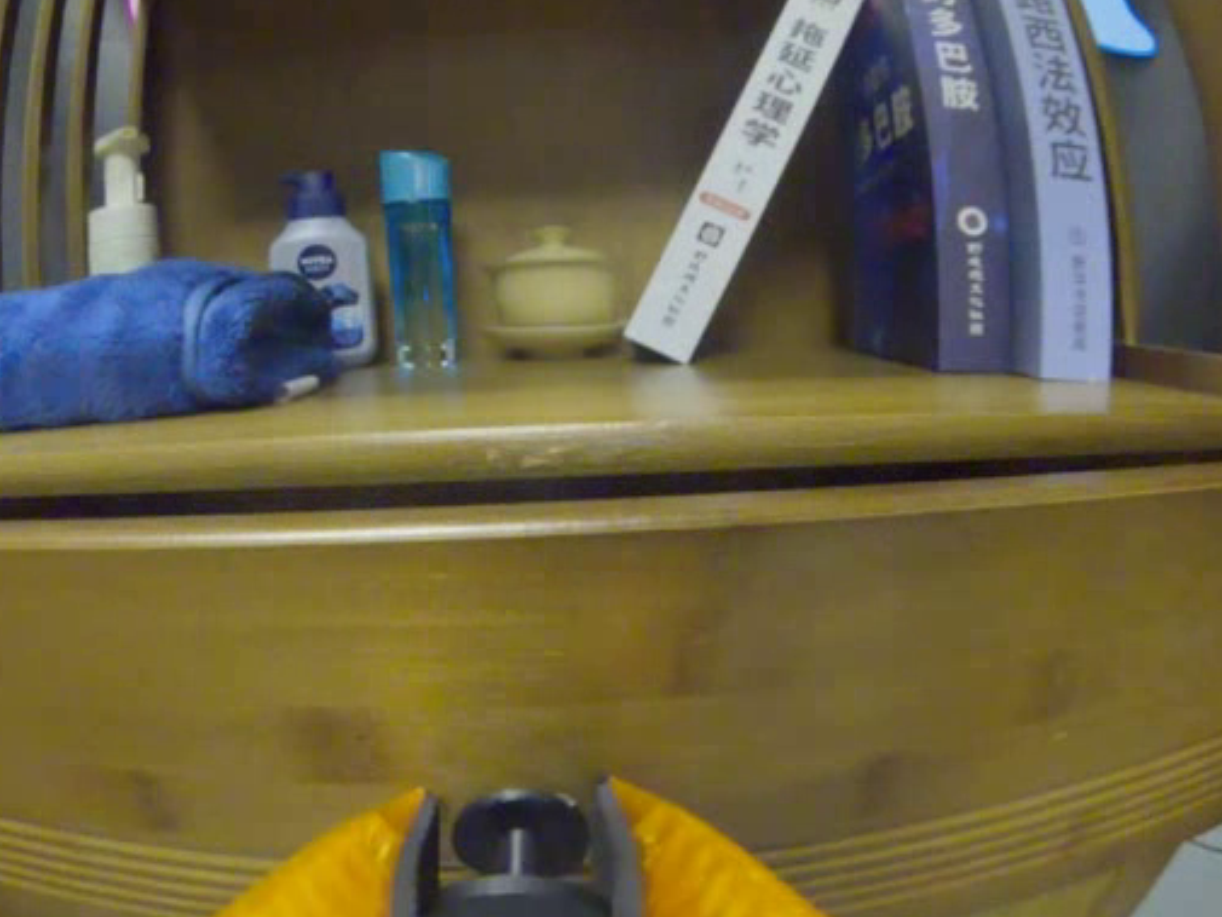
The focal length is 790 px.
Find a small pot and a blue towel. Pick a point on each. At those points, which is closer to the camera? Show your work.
Small pot: pixel (555, 284), depth: about 40.9 cm
Blue towel: pixel (177, 337), depth: about 24.2 cm
Depths: 24.2 < 40.9
Closer: blue towel
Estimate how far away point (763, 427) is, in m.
0.185
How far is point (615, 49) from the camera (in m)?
0.465
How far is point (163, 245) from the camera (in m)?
0.508
